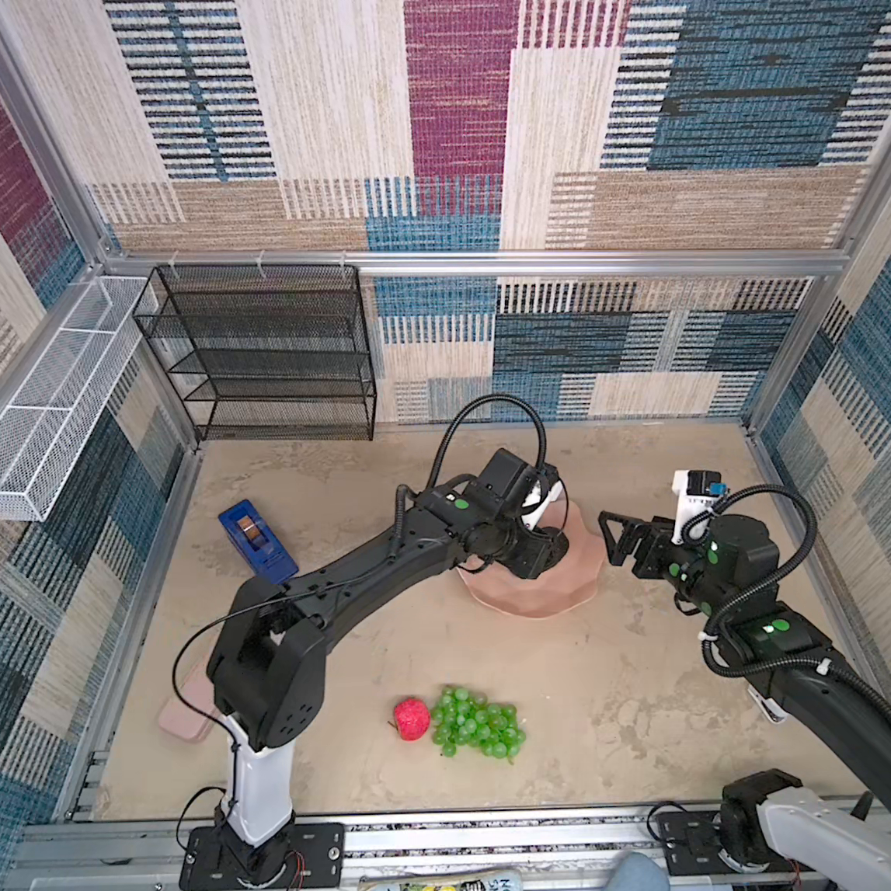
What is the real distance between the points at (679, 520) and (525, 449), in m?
0.515
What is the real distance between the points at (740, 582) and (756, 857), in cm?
35.4
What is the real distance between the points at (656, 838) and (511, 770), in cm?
19.6
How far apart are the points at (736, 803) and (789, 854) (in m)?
0.068
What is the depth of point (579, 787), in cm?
80.4
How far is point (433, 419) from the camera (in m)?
1.267
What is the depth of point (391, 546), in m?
0.568
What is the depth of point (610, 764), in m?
0.822
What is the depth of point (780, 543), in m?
1.050
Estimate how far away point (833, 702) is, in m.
0.515
